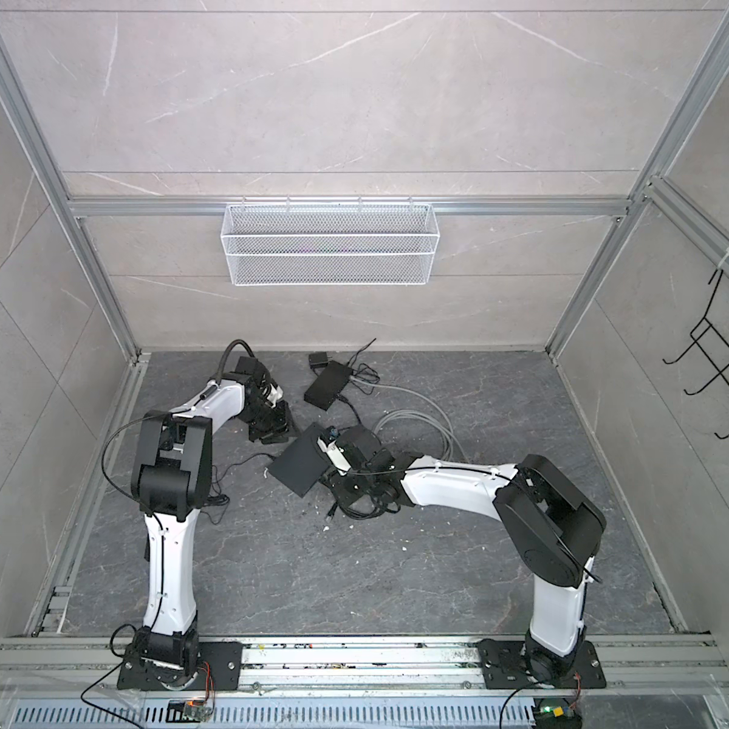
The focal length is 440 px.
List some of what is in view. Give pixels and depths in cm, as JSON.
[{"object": "long black ethernet cable", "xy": [339, 395], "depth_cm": 112.3}, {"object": "black power adapter with cable", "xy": [318, 360], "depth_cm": 120.0}, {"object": "aluminium mounting rail", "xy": [20, 666], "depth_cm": 75.7}, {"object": "white wire mesh basket", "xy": [257, 252], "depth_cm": 95.9}]
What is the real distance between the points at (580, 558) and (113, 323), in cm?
113.2
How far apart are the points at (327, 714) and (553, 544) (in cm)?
48.2
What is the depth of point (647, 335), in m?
0.941
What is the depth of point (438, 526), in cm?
91.1
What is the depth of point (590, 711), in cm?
71.0
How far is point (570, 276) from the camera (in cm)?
110.1
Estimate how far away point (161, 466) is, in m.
0.600
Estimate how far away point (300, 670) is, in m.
0.756
